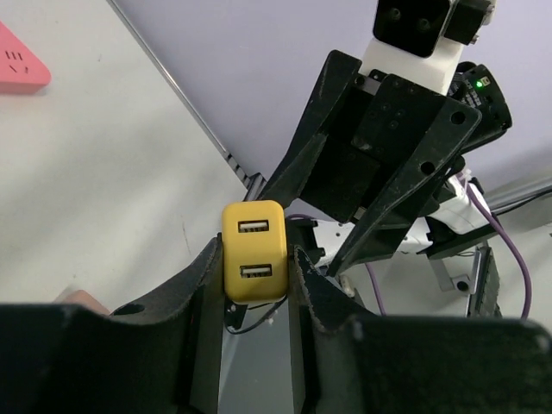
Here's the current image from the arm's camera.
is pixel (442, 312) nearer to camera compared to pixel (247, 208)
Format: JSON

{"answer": false}

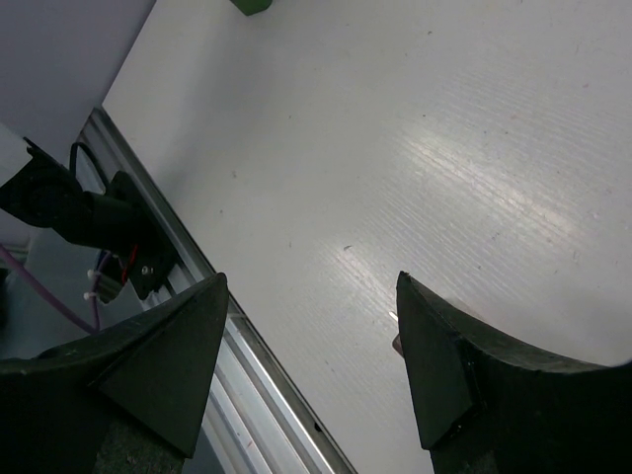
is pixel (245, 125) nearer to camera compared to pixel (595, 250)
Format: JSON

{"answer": false}

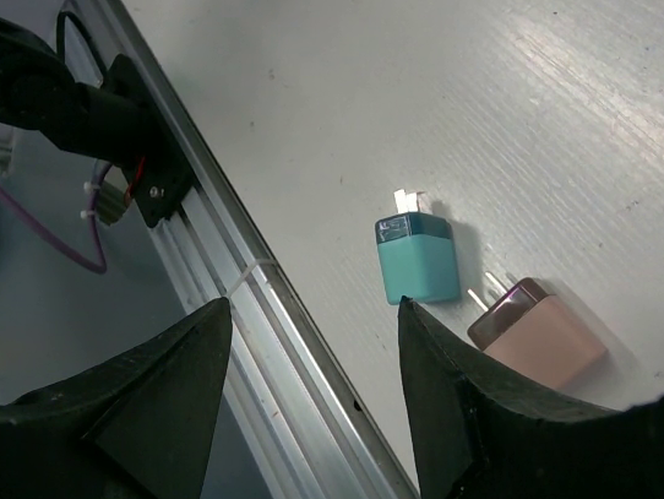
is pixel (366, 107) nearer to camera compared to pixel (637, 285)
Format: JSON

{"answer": false}

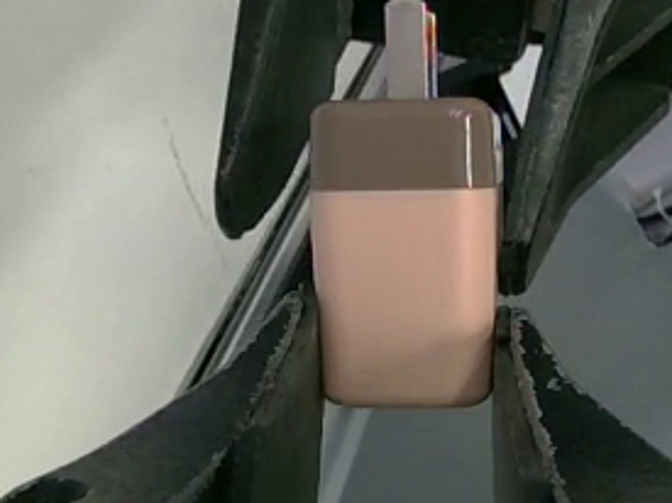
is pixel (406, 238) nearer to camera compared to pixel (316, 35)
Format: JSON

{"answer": true}

